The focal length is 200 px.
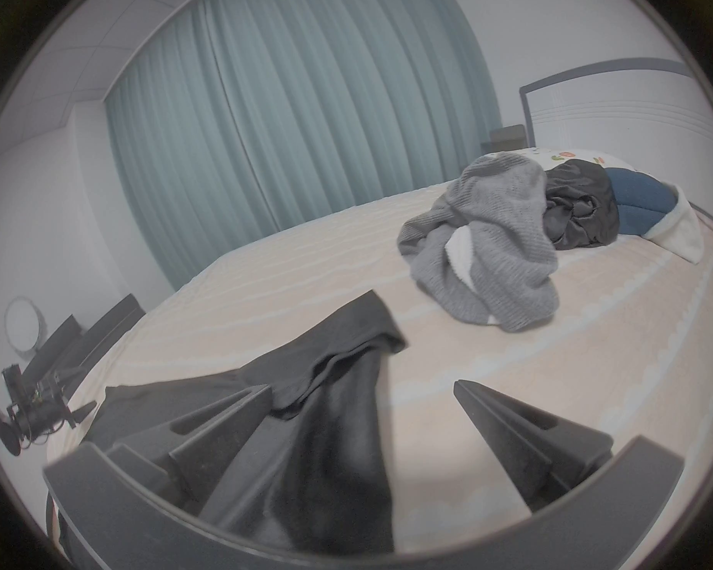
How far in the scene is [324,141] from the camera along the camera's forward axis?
1087 millimetres

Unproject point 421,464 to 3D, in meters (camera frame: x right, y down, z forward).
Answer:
(0.034, 0.094, 0.079)

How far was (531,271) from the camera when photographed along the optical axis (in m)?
0.112

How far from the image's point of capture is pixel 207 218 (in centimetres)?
139.2

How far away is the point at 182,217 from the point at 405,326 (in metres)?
2.126

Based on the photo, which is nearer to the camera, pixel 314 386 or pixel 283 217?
pixel 314 386

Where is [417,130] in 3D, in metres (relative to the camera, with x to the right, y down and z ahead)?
(0.380, -0.960, 1.023)

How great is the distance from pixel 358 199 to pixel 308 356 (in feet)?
4.160

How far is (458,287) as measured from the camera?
166 millimetres

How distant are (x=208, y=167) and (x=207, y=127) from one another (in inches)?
12.28

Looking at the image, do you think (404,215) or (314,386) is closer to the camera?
(314,386)

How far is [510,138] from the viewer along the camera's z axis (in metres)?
0.839

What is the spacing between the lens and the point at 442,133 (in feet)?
3.373

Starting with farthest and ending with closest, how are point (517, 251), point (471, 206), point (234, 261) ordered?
point (234, 261)
point (471, 206)
point (517, 251)

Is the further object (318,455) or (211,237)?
(211,237)

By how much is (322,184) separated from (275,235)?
495 millimetres

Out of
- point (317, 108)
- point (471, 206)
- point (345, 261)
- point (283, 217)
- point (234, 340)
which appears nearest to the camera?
point (471, 206)

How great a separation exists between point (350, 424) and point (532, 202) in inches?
8.70

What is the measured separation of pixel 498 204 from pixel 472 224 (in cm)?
3.1

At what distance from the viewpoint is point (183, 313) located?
0.430 metres

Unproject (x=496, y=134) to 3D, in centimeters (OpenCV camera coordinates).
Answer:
(94.0, -101.6, 96.4)

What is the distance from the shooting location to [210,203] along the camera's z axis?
1328 millimetres

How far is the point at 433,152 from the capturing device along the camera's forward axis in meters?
1.081
